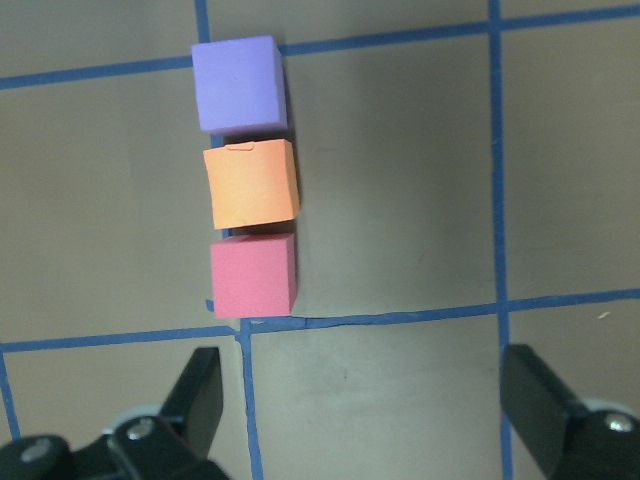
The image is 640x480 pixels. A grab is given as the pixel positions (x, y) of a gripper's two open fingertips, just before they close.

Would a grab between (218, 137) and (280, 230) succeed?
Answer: No

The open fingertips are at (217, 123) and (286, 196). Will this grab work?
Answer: No

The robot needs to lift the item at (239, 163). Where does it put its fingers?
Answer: [[206, 188], [305, 177]]

